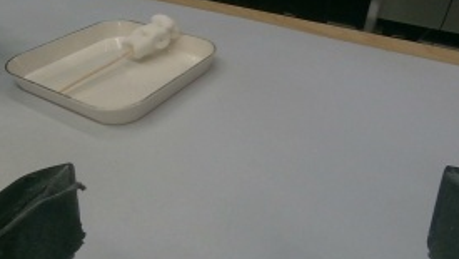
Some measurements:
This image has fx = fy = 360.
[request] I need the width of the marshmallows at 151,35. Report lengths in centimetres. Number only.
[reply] 2.9
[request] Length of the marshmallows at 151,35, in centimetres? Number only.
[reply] 5.9
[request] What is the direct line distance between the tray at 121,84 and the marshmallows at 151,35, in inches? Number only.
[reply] 2.7
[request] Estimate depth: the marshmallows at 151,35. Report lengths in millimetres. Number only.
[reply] 360
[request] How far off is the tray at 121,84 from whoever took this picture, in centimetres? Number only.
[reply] 32.4
